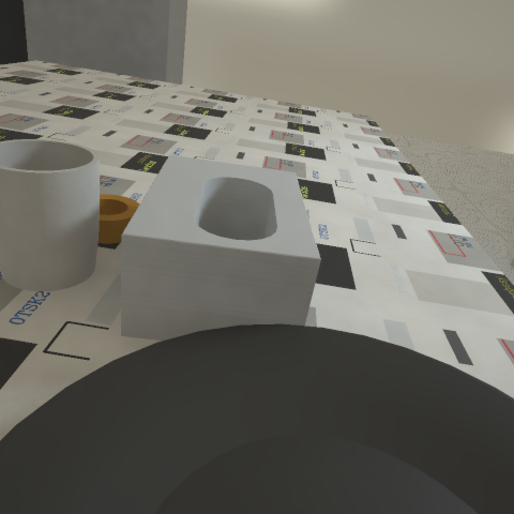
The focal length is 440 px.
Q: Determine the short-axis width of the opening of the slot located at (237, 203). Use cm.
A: 4.7 centimetres
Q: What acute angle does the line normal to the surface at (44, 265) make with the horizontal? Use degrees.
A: 5 deg
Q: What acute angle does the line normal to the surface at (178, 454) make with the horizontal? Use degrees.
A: 73 deg
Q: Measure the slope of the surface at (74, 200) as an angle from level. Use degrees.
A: 89 deg
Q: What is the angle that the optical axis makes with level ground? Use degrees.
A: 28 deg
